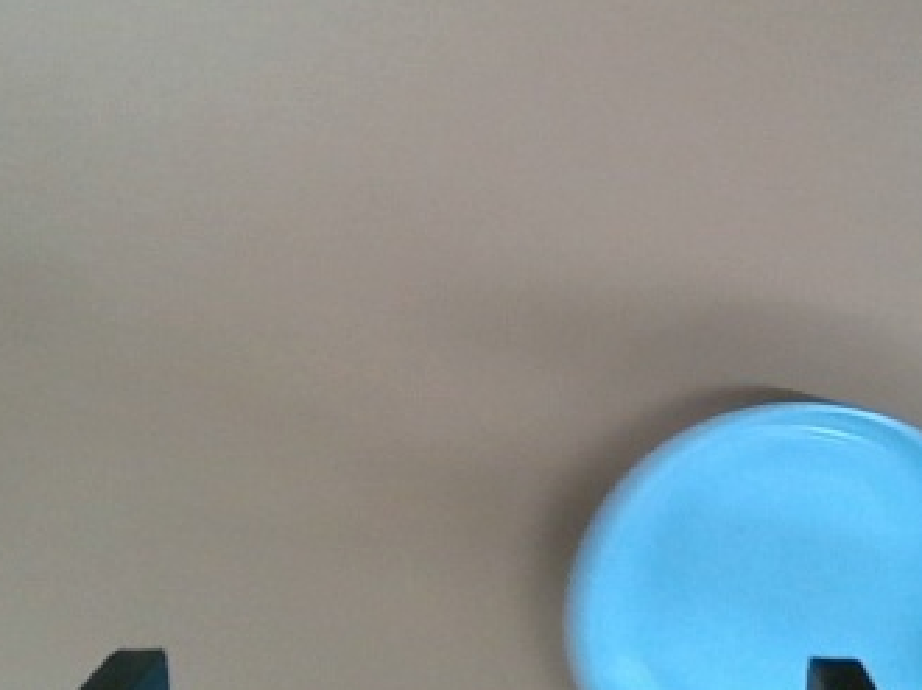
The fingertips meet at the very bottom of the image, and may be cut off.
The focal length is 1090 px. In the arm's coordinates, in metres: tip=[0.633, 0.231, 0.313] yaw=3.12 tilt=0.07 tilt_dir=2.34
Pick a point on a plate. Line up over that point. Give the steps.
Plate: pixel (792, 602)
Spot straight below the gripper: (500, 303)
Offset right in the image ≈ 0.131 m
Offset up in the image ≈ -0.144 m
Image right, in the arm's axes = (cos(yaw), sin(yaw)) = (cos(3.12), sin(3.12)) = (-1.000, 0.022)
Image up, in the arm's axes = (-sin(yaw), cos(yaw)) = (-0.022, -1.000)
Move = offset right × image right + offset up × image up = 0.131 × (-1.000, 0.022) + (-0.144) × (-0.022, -1.000) = (-0.128, 0.147) m
Target = tip + move = (0.633, 0.231) + (-0.128, 0.147) = (0.505, 0.378) m
Length of the move = √((-0.128)² + 0.147²) = 0.195 m
Lined up before moving (within 0.02 m)? 0.195 ≥ 0.02, so no
